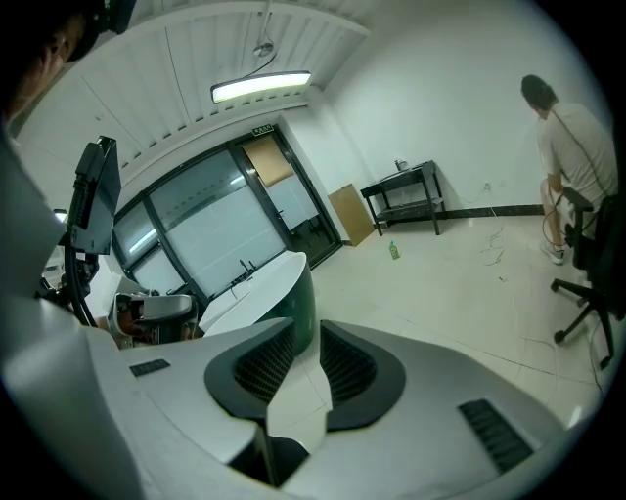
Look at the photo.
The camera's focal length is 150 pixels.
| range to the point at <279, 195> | 2.31 m |
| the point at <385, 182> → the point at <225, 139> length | 2.46 m |
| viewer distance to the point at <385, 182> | 1.68 m |
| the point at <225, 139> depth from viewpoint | 1.82 m |
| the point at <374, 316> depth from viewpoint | 1.11 m |
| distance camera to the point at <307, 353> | 1.09 m |
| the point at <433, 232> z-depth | 1.59 m |
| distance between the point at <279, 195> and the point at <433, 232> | 2.31 m |
